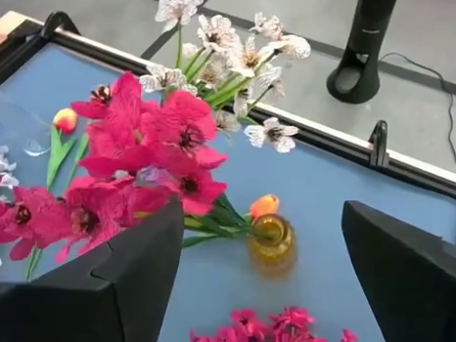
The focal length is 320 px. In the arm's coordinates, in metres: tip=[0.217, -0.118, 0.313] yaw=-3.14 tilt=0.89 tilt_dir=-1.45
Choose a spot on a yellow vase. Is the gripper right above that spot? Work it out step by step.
Yellow vase: at (272, 250)
Going straight down, the gripper lands at: (286, 308)
Offset right in the image ≈ -0.010 m
Offset up in the image ≈ 0.049 m
Image right, in the arm's axes = (cos(yaw), sin(yaw)) = (cos(-3.14), sin(-3.14)) = (-1.000, -0.002)
Image up, in the arm's axes = (-sin(yaw), cos(yaw)) = (0.002, -1.000)
Move = offset right × image right + offset up × image up = -0.010 × (-1.000, -0.002) + 0.049 × (0.002, -1.000) = (0.010, -0.049) m
New position = tip + move = (0.217, -0.118) + (0.010, -0.049) = (0.227, -0.167) m
Length of the move = √(0.010² + (-0.049)²) = 0.050 m
Lined up (within 0.02 m)? 0.050 ≥ 0.02, so no
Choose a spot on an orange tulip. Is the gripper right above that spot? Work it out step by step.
Orange tulip: at (265, 205)
Going straight down, the gripper lands at: (286, 308)
Offset right in the image ≈ -0.019 m
Offset up in the image ≈ 0.123 m
Image right, in the arm's axes = (cos(yaw), sin(yaw)) = (cos(-3.14), sin(-3.14)) = (-1.000, -0.002)
Image up, in the arm's axes = (-sin(yaw), cos(yaw)) = (0.002, -1.000)
Move = offset right × image right + offset up × image up = -0.019 × (-1.000, -0.002) + 0.123 × (0.002, -1.000) = (0.019, -0.123) m
New position = tip + move = (0.217, -0.118) + (0.019, -0.123) = (0.236, -0.241) m
Length of the move = √(0.019² + (-0.123)²) = 0.124 m
Lined up (within 0.02 m)? 0.124 ≥ 0.02, so no
